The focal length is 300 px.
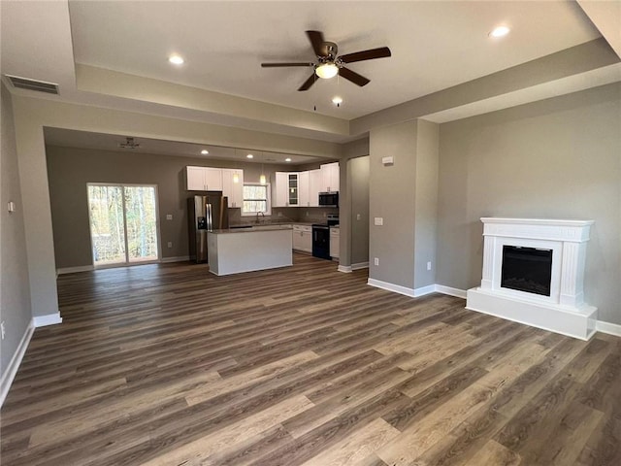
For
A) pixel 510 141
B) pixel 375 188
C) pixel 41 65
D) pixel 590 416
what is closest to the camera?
pixel 590 416

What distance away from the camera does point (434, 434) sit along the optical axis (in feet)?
6.31

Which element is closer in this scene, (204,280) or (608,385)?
(608,385)

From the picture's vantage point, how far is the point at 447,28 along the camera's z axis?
2.67 m

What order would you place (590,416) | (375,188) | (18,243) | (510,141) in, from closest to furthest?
(590,416)
(18,243)
(510,141)
(375,188)

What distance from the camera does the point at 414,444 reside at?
1848 millimetres

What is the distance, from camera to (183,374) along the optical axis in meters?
2.64

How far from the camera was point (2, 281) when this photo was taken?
8.32ft

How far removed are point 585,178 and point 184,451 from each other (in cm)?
458

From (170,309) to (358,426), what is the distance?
3235 mm

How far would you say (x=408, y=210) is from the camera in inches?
186

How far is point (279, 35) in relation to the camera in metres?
2.76

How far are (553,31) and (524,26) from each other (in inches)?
12.4

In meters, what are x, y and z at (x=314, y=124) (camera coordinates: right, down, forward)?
(0.07, -1.83, 5.13)

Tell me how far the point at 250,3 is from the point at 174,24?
75cm

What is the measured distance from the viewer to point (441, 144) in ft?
15.7

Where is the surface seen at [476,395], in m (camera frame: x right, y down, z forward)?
(1.26, 1.23, 2.30)

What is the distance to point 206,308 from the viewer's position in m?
4.31

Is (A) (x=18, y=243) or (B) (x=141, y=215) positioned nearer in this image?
(A) (x=18, y=243)

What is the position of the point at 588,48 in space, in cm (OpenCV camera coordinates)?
(263, -175, 288)

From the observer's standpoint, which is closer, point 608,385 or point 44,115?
point 608,385

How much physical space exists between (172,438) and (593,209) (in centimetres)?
454

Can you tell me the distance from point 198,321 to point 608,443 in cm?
377
